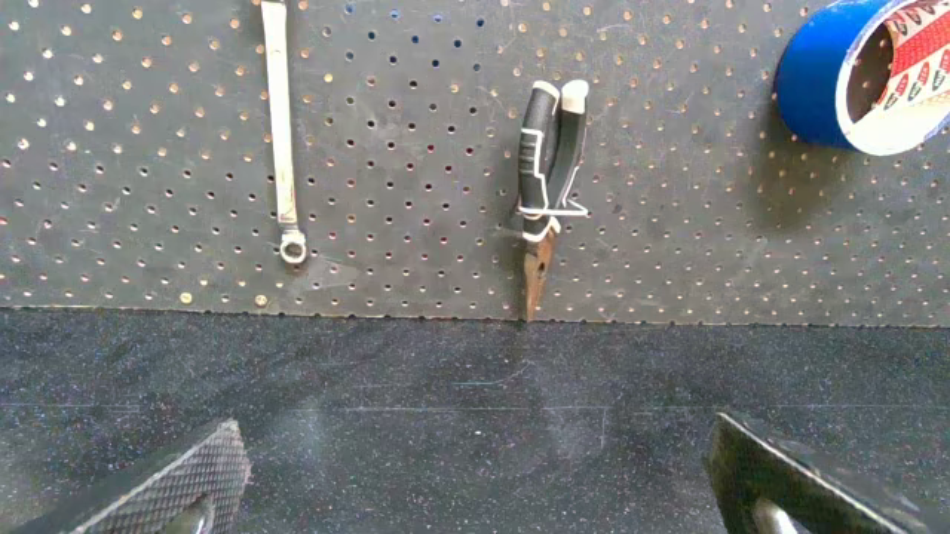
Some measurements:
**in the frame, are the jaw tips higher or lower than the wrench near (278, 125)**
In the frame, the jaw tips appear lower than the wrench near (278, 125).

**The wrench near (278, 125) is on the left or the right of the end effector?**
From what I can see, left.

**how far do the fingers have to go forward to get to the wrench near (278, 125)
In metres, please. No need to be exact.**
Approximately 0.23 m.

